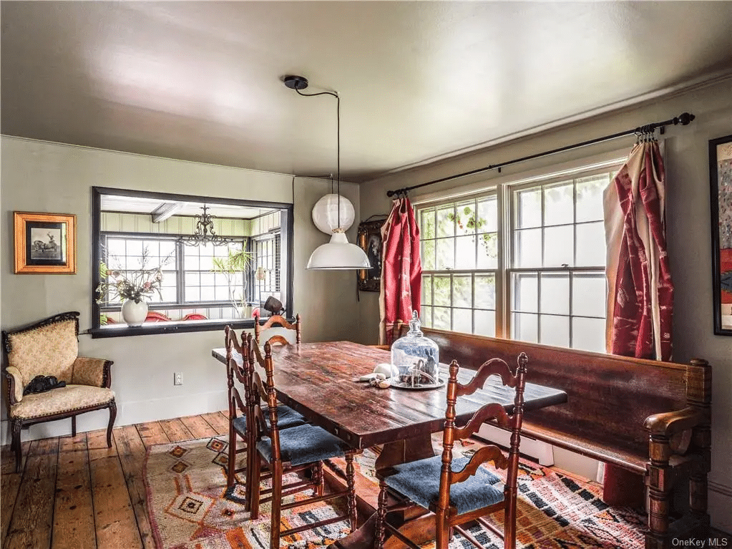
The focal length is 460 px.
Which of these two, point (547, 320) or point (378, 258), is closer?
point (547, 320)

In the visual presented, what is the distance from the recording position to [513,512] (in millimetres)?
1871

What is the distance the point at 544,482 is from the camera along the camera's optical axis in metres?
2.95

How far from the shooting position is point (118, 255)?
8.27m

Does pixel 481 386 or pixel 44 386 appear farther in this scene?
pixel 44 386

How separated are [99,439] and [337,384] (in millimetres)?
2461

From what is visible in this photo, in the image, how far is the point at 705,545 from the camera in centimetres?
227

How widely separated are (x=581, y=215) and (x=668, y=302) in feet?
3.03

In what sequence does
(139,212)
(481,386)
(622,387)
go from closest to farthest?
(481,386), (622,387), (139,212)

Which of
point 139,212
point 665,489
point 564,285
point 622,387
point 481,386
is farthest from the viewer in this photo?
point 139,212

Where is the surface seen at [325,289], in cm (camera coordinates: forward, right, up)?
(527, -46, -17)

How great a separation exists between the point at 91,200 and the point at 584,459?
4346mm

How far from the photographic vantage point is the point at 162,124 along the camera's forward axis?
323 centimetres

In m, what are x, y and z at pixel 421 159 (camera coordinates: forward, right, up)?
(4.35, 0.53, 1.10)

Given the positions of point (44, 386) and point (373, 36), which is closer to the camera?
point (373, 36)

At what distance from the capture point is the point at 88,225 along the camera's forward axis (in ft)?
12.8

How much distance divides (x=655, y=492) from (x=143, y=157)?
4.45m

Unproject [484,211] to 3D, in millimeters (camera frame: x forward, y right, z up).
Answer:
(3980, 1038, 550)

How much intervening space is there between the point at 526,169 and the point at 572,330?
1267 mm

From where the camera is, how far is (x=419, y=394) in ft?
7.42

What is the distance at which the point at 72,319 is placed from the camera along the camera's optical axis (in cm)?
380

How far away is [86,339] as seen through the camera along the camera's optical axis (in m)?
3.91

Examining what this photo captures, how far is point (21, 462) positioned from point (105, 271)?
2538 millimetres
